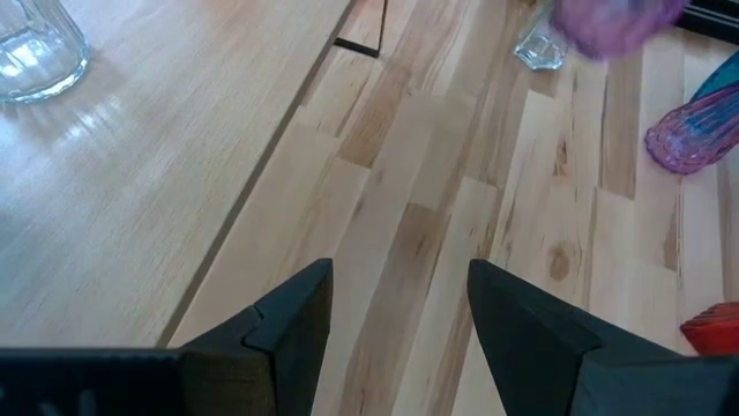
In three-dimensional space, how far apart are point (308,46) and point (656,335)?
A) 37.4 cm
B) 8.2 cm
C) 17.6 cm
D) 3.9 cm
A) 37.4 cm
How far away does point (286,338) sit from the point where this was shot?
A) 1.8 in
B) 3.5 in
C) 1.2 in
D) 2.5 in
D) 2.5 in
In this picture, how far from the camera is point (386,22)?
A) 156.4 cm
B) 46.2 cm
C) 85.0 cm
B) 46.2 cm
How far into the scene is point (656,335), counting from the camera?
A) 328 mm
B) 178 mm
A) 328 mm
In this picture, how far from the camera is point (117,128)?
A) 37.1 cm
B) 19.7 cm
B) 19.7 cm
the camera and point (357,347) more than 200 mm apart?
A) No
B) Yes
B) Yes
